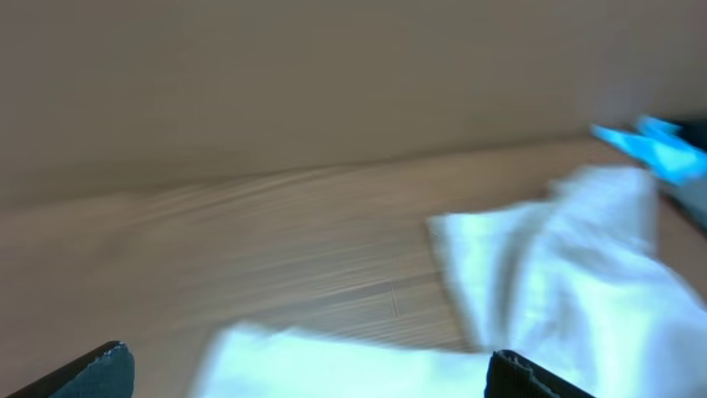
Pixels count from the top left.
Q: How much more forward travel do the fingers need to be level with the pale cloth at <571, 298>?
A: approx. 27.2 cm
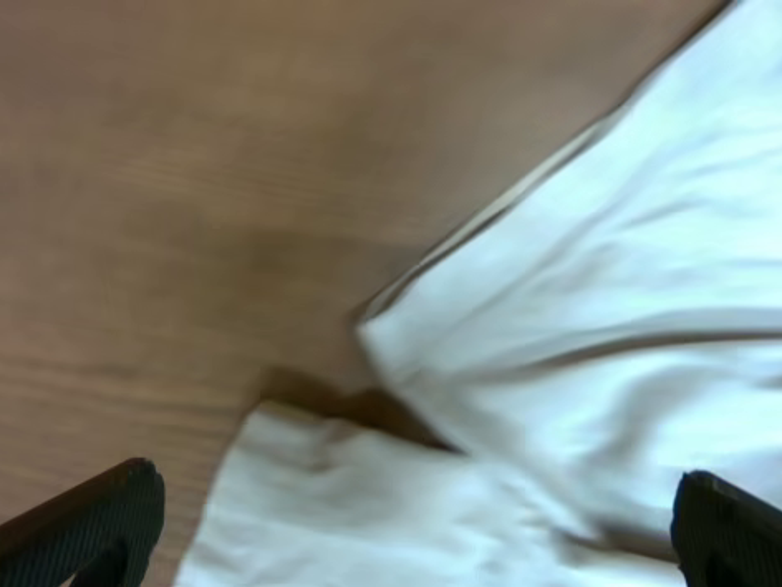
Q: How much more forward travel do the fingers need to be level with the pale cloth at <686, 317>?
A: approx. 13.4 cm
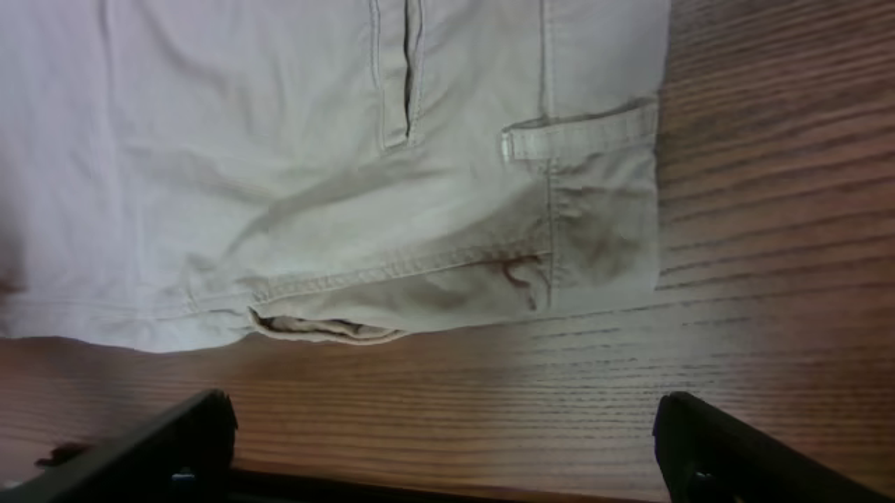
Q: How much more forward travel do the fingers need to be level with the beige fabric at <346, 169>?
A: approx. 14.4 cm
